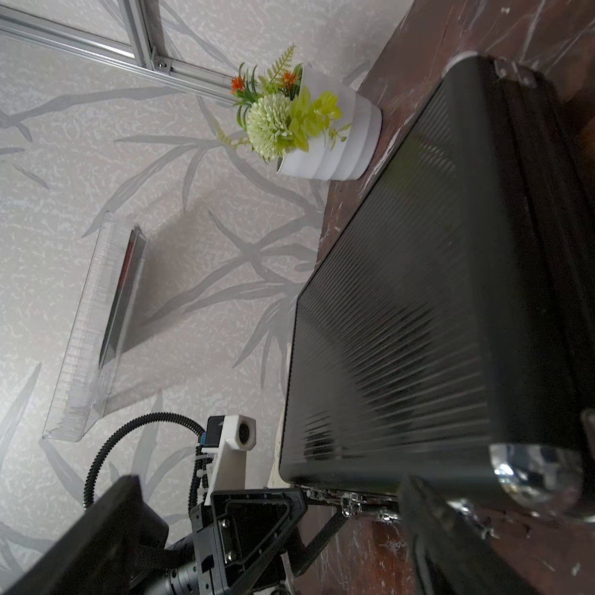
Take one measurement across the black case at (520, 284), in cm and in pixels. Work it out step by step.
True size ≈ 19.3 cm
Opposite edges: (492, 506), (547, 83)
Apparent size = √((547 - 492)² + (506 - 83)²) = 427 px
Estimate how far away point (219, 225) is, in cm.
68.2
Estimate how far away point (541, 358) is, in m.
0.11
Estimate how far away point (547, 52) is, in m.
0.20
